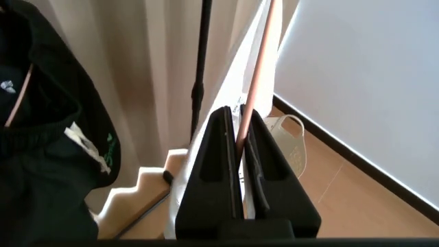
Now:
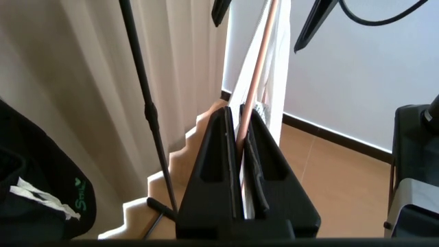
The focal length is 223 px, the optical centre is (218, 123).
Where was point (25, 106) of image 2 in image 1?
[85, 53]
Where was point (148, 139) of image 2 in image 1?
[181, 115]
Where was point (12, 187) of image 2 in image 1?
[66, 129]
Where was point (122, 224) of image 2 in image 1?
[134, 185]
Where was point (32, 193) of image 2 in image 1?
[80, 139]
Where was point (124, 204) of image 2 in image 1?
[141, 168]
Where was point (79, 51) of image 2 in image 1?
[146, 13]
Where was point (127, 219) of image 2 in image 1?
[140, 183]
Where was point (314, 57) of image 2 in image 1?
[373, 79]
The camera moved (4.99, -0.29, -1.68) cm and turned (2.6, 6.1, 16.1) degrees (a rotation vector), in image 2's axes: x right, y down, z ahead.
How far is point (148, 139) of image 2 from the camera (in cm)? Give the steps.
Match in image 1: (181, 115)
Lens distortion: small
With the camera's turn undone = (181, 115) rotated by (-2.6, -6.1, -16.1) degrees = (157, 139)
Shift in x = 157 − 148 = 9 px, too small to triangulate
Estimated depth ≈ 109.7 cm
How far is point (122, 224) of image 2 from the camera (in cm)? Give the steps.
Match in image 1: (134, 185)
Lens distortion: small
With the camera's turn undone = (134, 185) rotated by (-2.6, -6.1, -16.1) degrees = (128, 225)
Shift in x = 128 − 122 = 6 px, too small to triangulate
Estimated depth ≈ 118.4 cm
